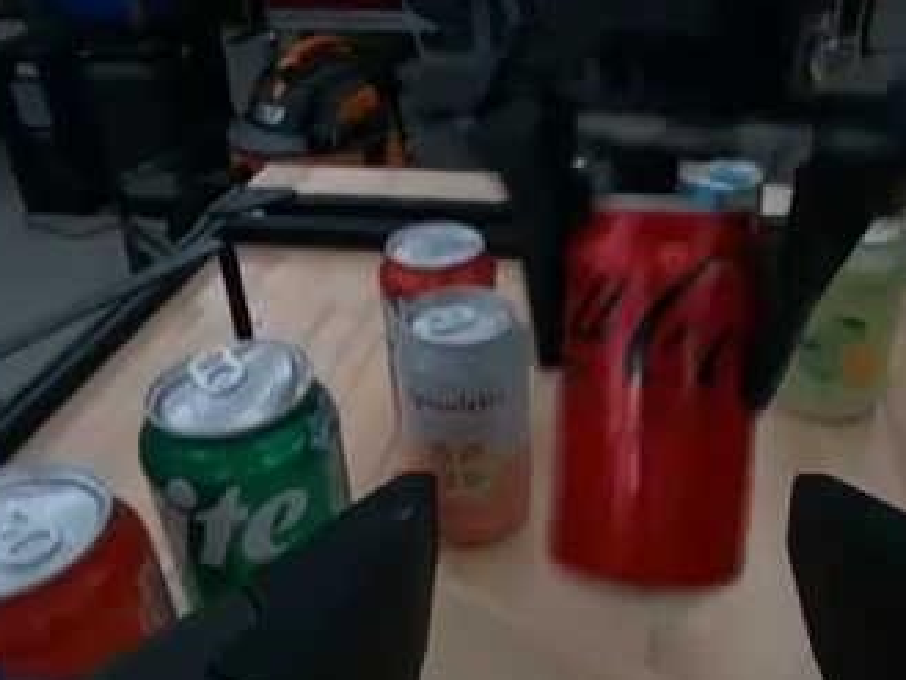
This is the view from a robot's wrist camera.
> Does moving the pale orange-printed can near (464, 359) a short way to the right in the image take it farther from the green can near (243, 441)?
yes
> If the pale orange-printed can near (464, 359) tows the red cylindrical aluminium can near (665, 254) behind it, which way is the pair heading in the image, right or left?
left
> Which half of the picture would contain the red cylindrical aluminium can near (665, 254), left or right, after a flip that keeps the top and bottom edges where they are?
left
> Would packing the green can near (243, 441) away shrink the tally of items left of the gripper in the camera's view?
yes
